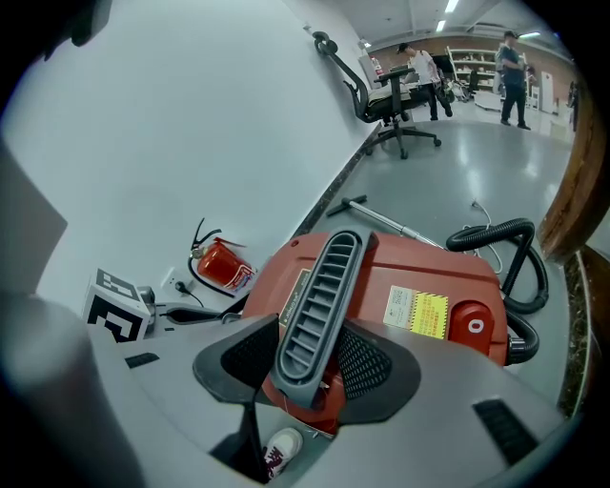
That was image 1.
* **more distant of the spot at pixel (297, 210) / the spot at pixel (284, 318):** The spot at pixel (297, 210).
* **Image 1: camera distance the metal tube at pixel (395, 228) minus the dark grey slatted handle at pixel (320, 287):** 44 cm.
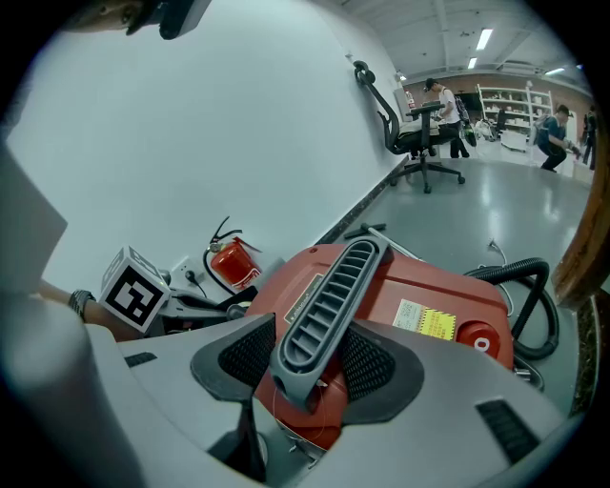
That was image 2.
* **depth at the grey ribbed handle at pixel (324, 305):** 10 cm.
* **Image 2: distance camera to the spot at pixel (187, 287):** 45 cm.
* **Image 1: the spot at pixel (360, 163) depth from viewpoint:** 114 cm.
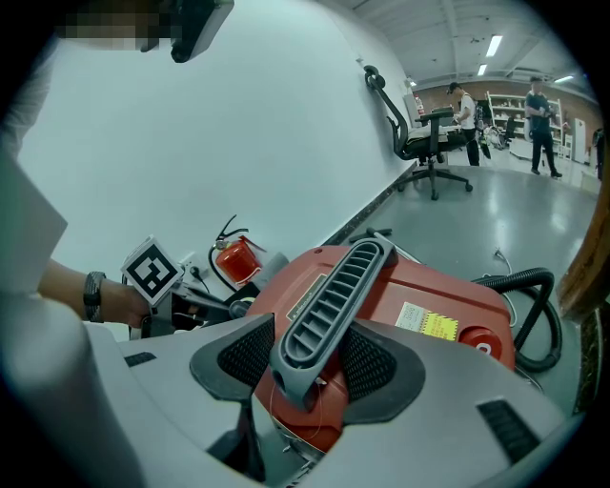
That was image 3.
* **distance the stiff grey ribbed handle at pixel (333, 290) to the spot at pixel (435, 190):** 131 cm.
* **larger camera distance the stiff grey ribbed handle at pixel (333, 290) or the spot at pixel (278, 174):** The spot at pixel (278, 174).
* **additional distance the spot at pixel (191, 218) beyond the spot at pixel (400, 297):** 33 cm.
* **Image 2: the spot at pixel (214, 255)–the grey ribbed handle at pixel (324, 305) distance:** 47 cm.
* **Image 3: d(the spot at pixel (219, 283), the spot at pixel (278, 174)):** 53 cm.
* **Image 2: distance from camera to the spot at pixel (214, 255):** 44 cm.
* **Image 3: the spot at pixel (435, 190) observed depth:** 85 cm.
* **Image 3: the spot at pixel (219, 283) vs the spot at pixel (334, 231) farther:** The spot at pixel (334, 231).
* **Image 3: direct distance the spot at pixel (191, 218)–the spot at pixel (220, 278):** 24 cm.
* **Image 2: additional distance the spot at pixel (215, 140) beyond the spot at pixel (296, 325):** 32 cm.
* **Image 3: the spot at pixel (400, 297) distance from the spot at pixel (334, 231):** 78 cm.
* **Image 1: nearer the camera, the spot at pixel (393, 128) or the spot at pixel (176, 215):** The spot at pixel (176, 215).
